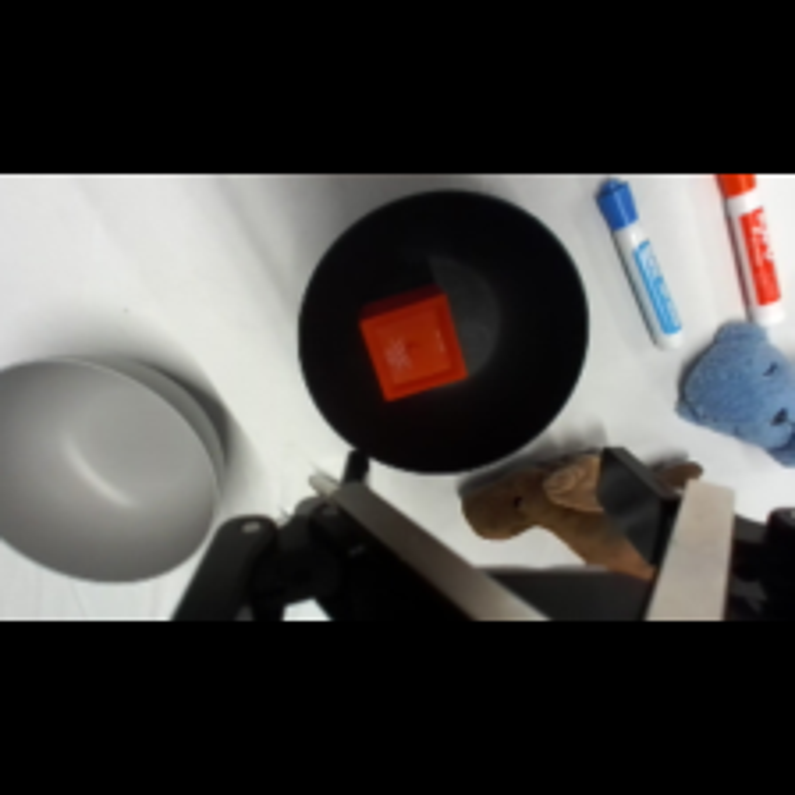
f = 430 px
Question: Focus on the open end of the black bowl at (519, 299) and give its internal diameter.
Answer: Roughly 16 cm

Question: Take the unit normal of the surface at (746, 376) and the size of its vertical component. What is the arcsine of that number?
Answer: Roughly 60°

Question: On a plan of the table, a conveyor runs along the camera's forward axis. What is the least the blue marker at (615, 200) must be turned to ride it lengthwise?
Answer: Roughly 33°

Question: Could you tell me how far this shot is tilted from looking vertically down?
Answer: Roughly 20°

